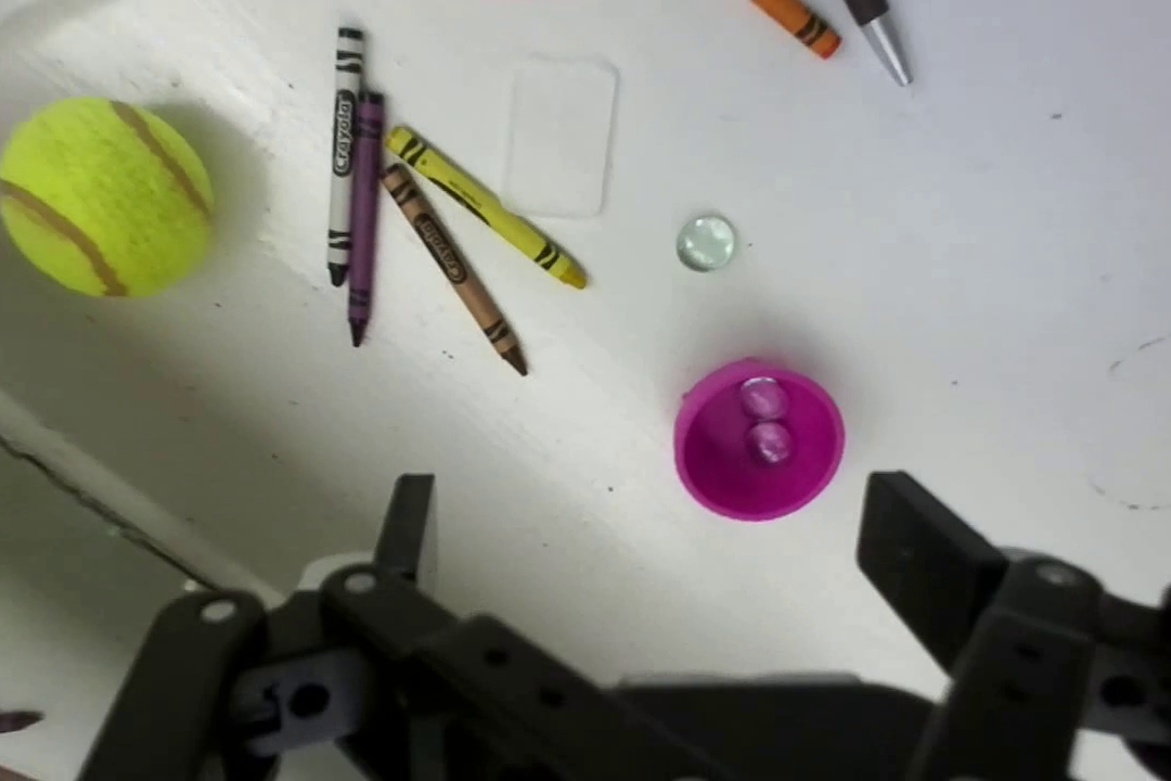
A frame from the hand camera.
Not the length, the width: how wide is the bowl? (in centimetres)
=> 6.1 cm
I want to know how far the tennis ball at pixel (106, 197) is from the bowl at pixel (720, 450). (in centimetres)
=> 23.4 cm
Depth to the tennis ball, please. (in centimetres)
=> 24.3 cm
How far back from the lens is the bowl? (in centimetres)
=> 31.4 cm
